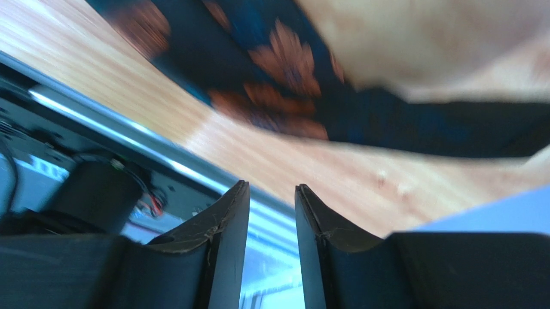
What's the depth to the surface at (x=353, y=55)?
It's 14.8 cm away.

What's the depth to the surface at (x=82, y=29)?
It's 16.6 cm away.

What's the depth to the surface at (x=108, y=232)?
It's 21.9 cm away.

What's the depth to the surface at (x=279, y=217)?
It's 28.5 cm away.

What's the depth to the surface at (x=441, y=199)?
It's 22.4 cm away.

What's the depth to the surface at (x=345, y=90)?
It's 16.4 cm away.

